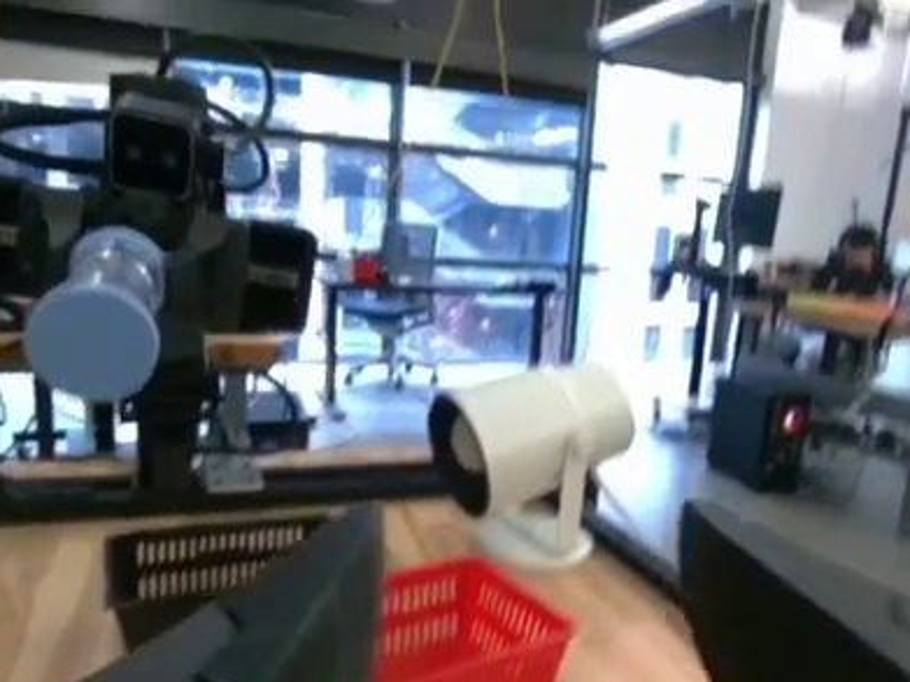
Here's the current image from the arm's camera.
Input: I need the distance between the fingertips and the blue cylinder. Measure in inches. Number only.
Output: 8.3
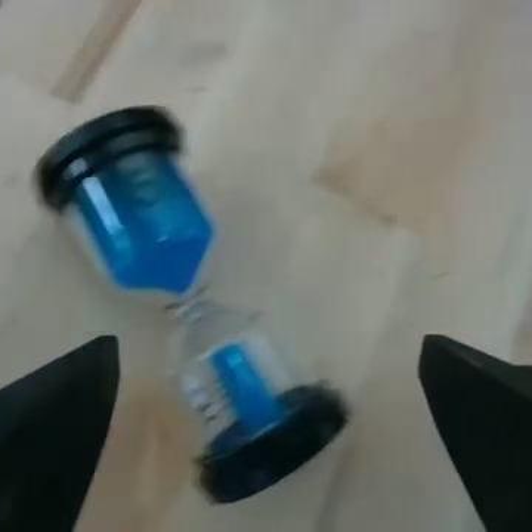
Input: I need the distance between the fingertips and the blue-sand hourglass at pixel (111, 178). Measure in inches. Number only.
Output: 2.5
